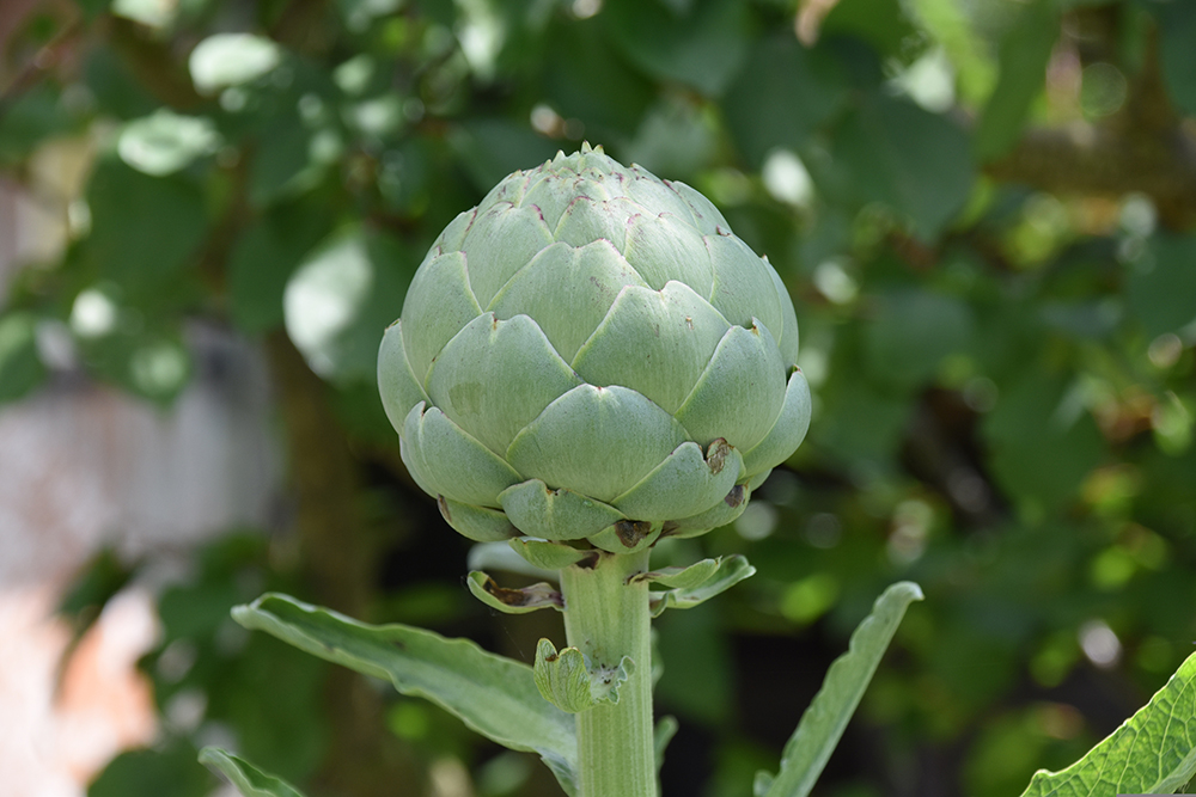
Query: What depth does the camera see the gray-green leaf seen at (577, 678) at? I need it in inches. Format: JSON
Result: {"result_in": 15.8}
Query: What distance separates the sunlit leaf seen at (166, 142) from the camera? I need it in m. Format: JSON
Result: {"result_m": 0.730}
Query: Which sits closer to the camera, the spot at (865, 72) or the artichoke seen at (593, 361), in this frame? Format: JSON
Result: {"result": "artichoke seen at (593, 361)"}
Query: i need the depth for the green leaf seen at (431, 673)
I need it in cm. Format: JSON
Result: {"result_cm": 45.7}
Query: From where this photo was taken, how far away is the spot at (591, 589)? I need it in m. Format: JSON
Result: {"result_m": 0.422}
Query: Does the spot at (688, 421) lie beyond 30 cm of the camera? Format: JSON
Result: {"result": true}
